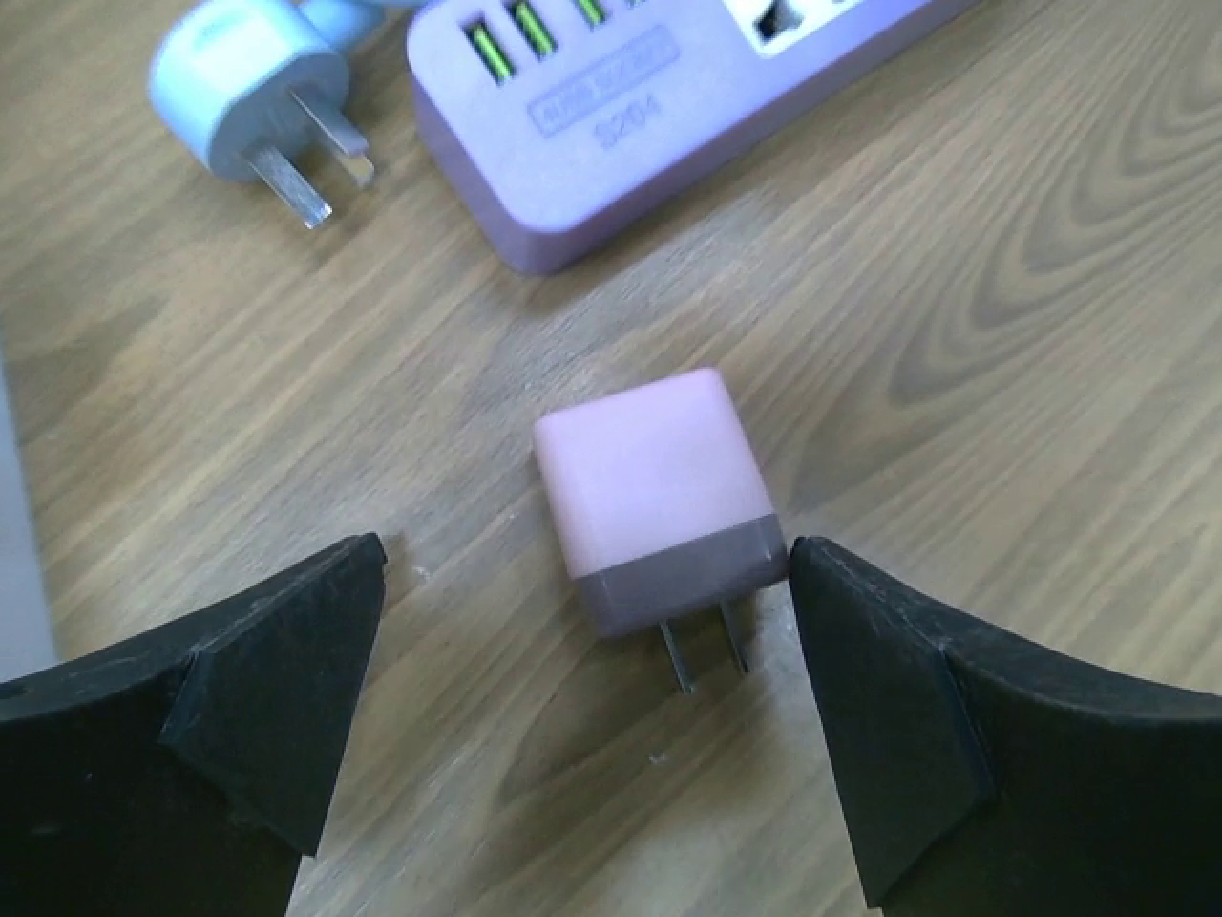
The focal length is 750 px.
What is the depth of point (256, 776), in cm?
9.9
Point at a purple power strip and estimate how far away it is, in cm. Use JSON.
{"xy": [566, 128], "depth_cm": 14.1}
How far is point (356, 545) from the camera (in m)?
0.140
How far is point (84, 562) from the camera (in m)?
0.153
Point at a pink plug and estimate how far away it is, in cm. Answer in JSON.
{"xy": [669, 526], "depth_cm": 13.9}
